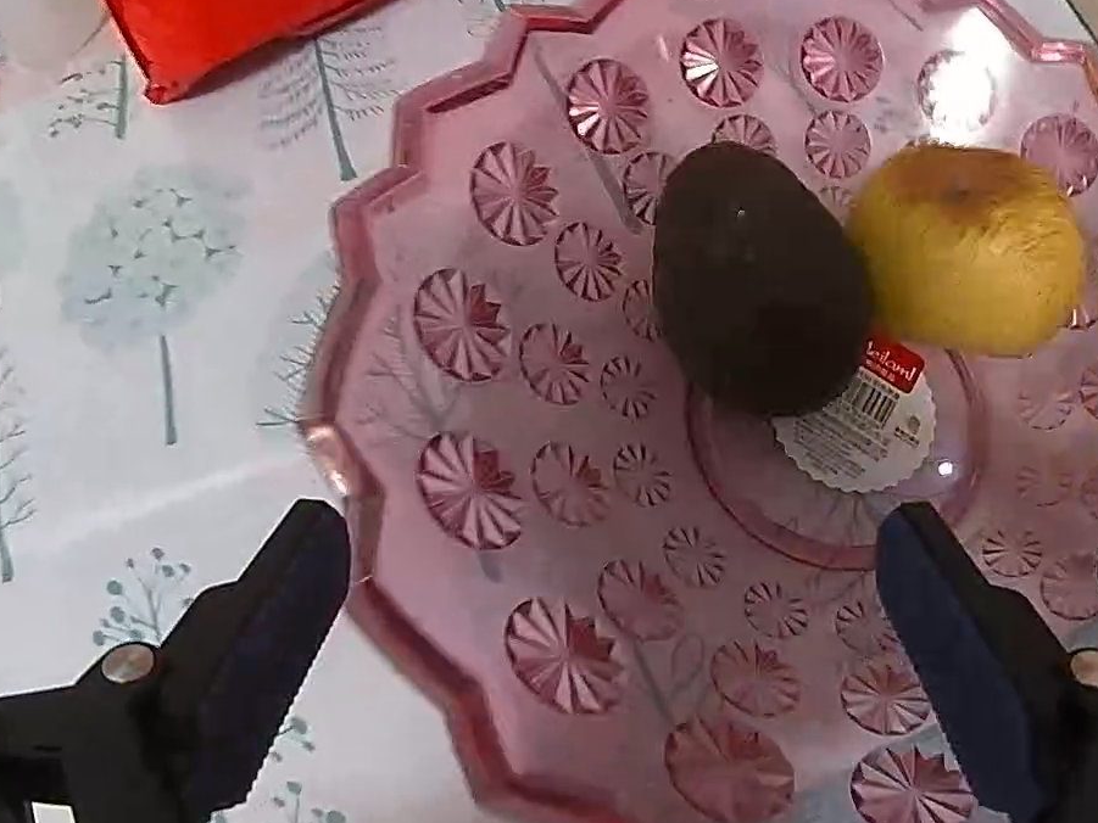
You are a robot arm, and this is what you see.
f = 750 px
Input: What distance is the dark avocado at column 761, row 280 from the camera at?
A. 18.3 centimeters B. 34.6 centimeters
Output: A.
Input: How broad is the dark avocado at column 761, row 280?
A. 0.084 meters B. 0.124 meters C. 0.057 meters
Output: C.
